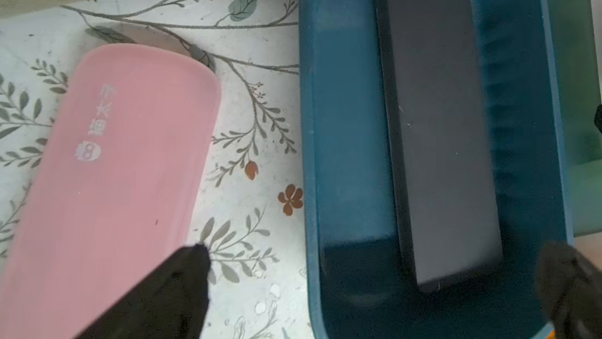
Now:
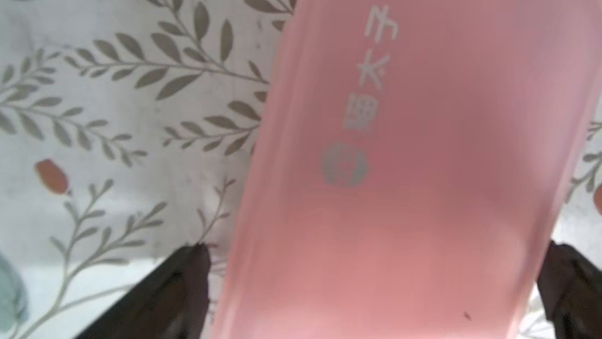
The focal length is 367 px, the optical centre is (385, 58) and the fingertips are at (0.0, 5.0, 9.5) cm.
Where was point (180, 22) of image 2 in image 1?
[11, 101]
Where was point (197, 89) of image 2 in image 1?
[17, 134]
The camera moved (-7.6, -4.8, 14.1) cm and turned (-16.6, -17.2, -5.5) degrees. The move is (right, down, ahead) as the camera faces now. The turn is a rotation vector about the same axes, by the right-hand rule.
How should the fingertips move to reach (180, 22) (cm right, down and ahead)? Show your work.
In image 1: (11, 101)
Lens distortion: small, but non-square pixels can throw off triangulation
Depth ≈ 8.9 cm
Right of the camera = (x − centre x) × depth ÷ focal length = (180 − 385) × 8.9 ÷ 367 = -5.0 cm
Down from the camera = (y − centre y) × depth ÷ focal length = (22 − 58) × 8.9 ÷ 367 = -0.9 cm
From the fingertips = (right, down, depth) − fingertips = (-5.0, -0.9, 8.9) − (0.0, 5.0, 9.5) = (-5.0, -5.9, -0.6) cm
Is that point where the fingertips would close? no
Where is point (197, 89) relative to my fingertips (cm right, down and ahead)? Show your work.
In image 1: (17, 134)
Lens distortion: small, but non-square pixels can throw off triangulation
Depth ≈ 9.2 cm
Right of the camera = (x − centre x) × depth ÷ focal length = (197 − 385) × 9.2 ÷ 367 = -4.7 cm
Down from the camera = (y − centre y) × depth ÷ focal length = (89 − 58) × 9.2 ÷ 367 = 0.8 cm
From the fingertips = (right, down, depth) − fingertips = (-4.7, 0.8, 9.2) − (0.0, 5.0, 9.5) = (-4.7, -4.2, -0.3) cm
Is that point where the fingertips would close? no
